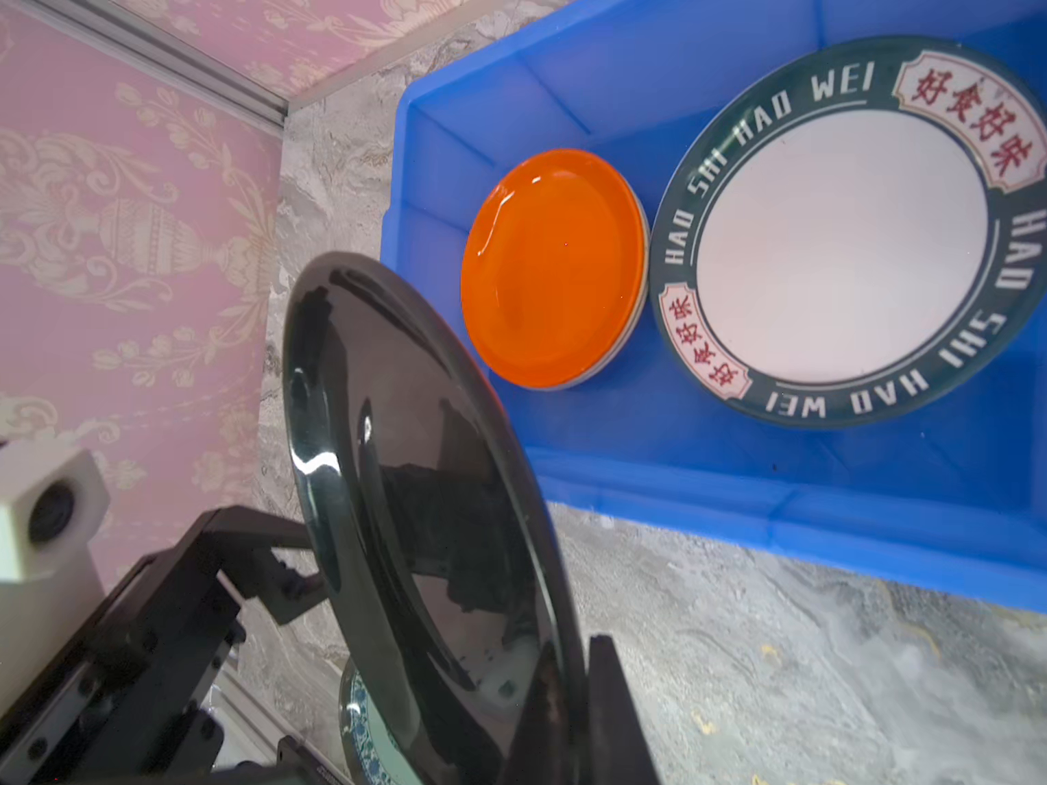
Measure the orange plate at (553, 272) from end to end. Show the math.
True size ≈ 14.9 cm
Edge pixels: (554, 149), (554, 387)
Size in pixels = 387 - 149 = 238 px
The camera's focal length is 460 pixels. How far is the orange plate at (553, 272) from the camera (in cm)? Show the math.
Depth = focal length * true size / size in pixels = 460 * 14.9 / 238 = 28.8 cm
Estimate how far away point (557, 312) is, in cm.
31.4
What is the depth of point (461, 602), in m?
0.139
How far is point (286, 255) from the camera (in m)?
0.597
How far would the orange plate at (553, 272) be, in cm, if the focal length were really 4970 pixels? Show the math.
Depth = focal length * true size / size in pixels = 4970 * 14.9 / 238 = 311.1 cm
